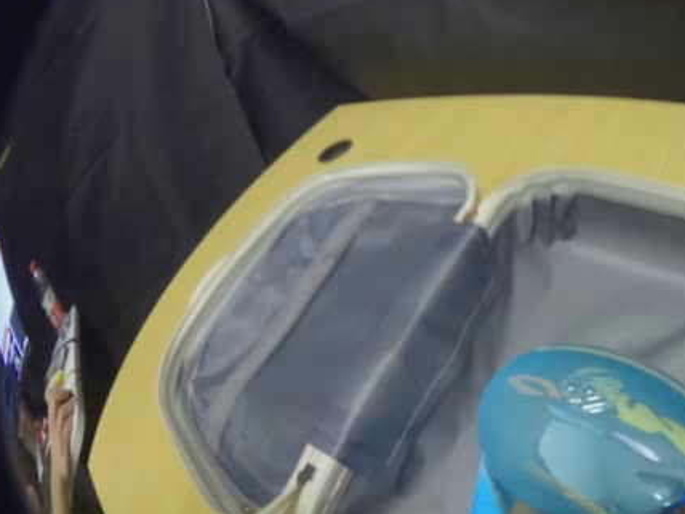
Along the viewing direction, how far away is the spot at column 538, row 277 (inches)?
~12 inches.

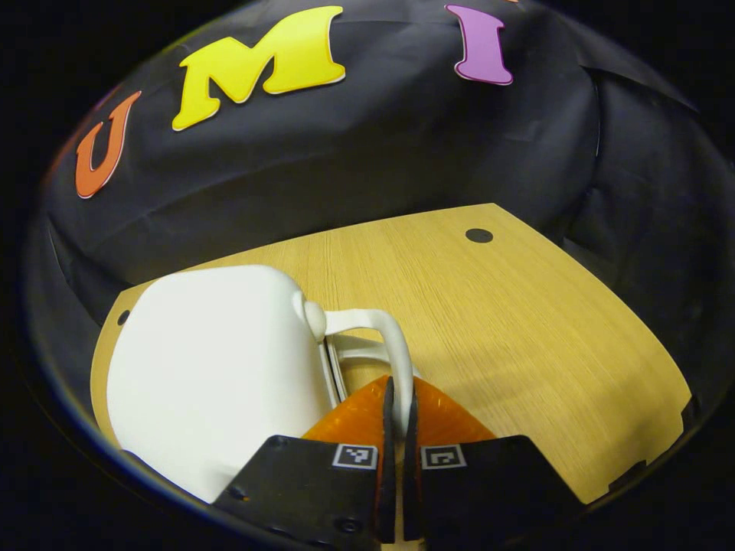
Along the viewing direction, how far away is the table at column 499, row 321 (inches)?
~12 inches.

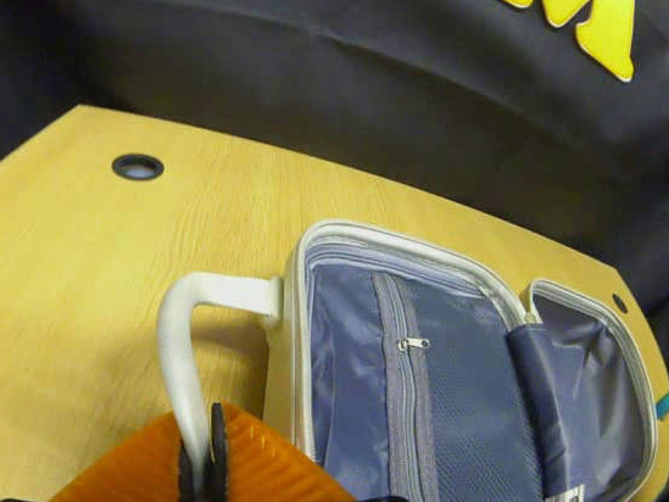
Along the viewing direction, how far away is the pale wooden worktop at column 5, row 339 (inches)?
~6 inches.

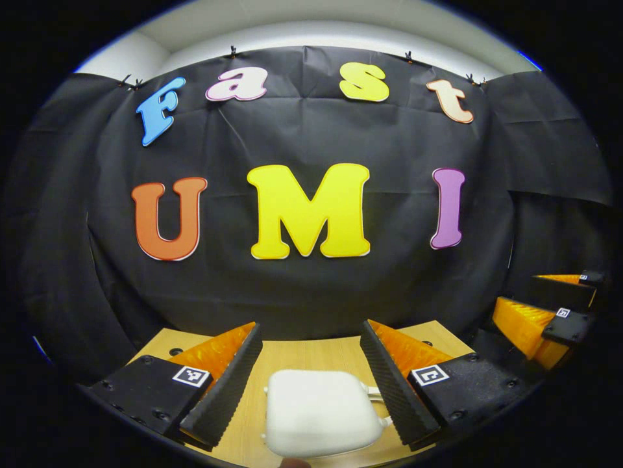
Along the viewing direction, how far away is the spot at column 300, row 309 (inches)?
~24 inches.

